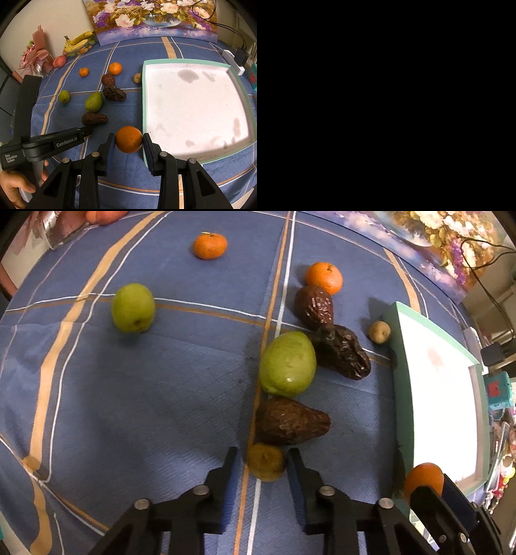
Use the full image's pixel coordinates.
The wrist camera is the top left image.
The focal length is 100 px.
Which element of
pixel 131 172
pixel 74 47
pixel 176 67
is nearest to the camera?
pixel 131 172

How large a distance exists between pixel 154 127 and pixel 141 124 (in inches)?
1.08

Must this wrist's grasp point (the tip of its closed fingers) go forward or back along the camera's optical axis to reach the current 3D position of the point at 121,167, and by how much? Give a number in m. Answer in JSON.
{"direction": "forward", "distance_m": 0.028}

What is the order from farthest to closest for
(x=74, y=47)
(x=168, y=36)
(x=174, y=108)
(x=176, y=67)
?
(x=74, y=47)
(x=168, y=36)
(x=176, y=67)
(x=174, y=108)

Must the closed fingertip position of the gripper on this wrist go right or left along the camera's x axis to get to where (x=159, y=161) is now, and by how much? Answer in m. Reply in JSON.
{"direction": "right", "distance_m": 0.025}

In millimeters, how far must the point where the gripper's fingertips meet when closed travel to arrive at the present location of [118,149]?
62

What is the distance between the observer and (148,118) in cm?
18.5

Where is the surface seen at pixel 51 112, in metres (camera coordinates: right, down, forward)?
(-0.280, 0.005, 0.281)

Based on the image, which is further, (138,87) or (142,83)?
(138,87)

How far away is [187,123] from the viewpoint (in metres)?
0.159

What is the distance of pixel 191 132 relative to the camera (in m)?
0.150

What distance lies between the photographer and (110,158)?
78 millimetres

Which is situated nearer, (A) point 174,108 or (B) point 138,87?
(A) point 174,108

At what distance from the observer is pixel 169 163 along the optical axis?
0.062 metres

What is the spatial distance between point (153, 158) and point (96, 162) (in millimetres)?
46

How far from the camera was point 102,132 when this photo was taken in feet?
0.651

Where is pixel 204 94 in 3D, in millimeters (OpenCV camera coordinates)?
(172, -35, 171)

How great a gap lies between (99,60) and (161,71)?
0.237 meters

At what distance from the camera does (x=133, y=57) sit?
11.06 inches

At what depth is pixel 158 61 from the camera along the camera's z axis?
0.215 meters

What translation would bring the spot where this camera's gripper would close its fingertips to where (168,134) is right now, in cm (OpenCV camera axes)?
(7.1, 0.6, 3.3)

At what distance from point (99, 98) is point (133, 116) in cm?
8.6

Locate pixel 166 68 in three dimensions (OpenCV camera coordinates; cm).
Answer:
(9.9, -11.0, 22.6)

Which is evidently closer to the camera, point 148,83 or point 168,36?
point 148,83

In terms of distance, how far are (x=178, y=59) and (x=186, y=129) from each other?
6.68 inches

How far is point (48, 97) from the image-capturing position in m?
0.334

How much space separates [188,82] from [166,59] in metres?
0.078
